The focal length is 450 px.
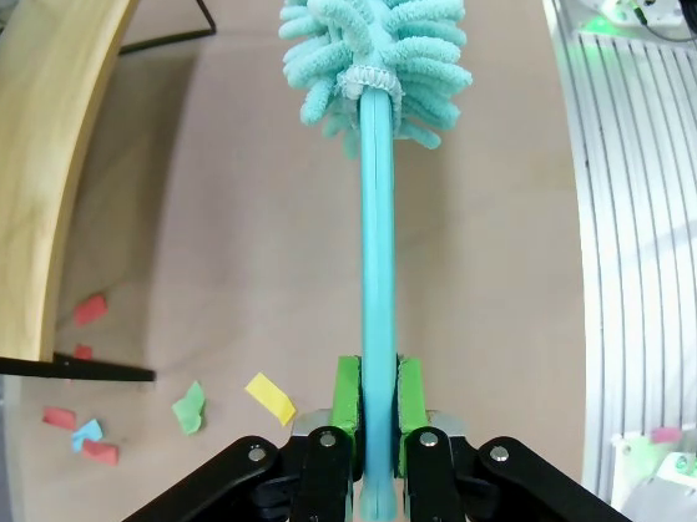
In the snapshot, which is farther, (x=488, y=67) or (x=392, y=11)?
(x=488, y=67)

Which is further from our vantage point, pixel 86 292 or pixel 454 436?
pixel 86 292

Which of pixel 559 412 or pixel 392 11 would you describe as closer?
pixel 392 11

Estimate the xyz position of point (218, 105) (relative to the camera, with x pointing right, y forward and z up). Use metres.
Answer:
(-0.143, 0.463, 0.170)

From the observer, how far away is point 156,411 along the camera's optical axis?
39.2 cm

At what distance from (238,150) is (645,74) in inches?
24.08

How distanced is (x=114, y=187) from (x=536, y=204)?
1.455ft

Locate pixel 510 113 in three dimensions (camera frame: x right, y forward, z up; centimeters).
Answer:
(16.0, 41.5, 14.7)

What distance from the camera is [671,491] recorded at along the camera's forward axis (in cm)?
36.4

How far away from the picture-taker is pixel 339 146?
429mm

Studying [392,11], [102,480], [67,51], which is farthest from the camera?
[102,480]

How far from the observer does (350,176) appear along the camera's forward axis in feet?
1.382

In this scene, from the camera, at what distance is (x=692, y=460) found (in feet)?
1.284

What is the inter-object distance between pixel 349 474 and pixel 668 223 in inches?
23.67

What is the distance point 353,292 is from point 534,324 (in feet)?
0.527

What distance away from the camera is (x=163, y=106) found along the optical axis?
1.559 feet

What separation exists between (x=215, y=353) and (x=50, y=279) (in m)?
0.173

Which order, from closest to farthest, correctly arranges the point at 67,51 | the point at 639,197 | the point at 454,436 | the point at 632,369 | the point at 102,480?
the point at 454,436 → the point at 67,51 → the point at 102,480 → the point at 632,369 → the point at 639,197

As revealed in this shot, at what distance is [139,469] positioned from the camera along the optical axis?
38.1 cm

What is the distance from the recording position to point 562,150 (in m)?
0.399

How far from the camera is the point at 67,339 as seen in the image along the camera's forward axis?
0.425 metres

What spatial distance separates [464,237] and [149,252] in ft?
1.015

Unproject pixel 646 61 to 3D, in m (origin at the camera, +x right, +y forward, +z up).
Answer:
(0.472, 0.562, 0.321)
